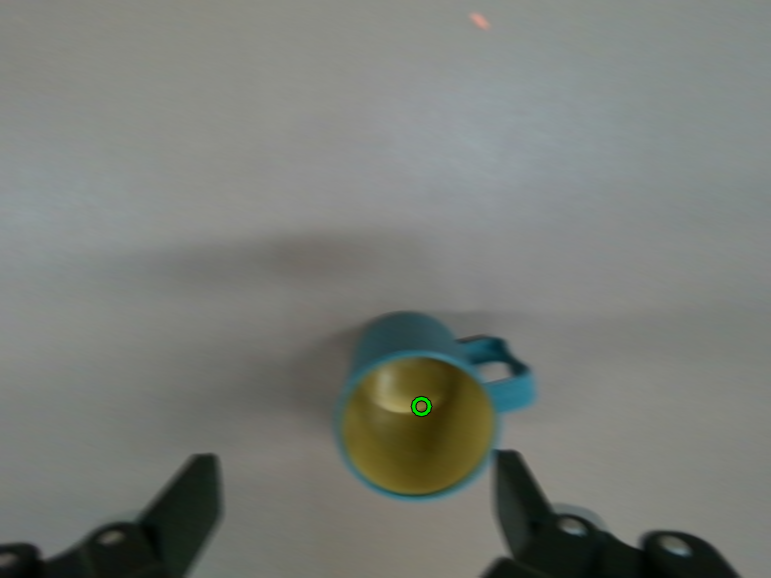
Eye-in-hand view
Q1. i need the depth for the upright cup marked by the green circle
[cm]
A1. ~32.6 cm

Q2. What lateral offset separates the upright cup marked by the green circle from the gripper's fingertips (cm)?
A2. right by 3.5 cm

